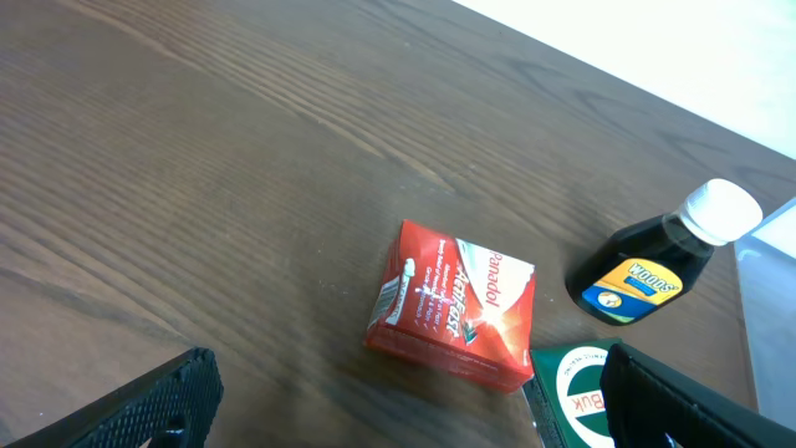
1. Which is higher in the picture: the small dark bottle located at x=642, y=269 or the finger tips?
the small dark bottle located at x=642, y=269
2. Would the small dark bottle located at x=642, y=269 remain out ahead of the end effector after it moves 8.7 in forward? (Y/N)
N
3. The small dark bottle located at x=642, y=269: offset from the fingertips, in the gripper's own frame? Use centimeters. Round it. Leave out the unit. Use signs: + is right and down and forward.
14, 5, 13
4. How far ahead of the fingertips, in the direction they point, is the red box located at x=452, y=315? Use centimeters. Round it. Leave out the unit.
10
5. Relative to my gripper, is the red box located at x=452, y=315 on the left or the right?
right
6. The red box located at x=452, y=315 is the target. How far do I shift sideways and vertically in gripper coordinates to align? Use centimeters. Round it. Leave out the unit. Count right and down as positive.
3, 6
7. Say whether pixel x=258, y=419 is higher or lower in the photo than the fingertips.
lower
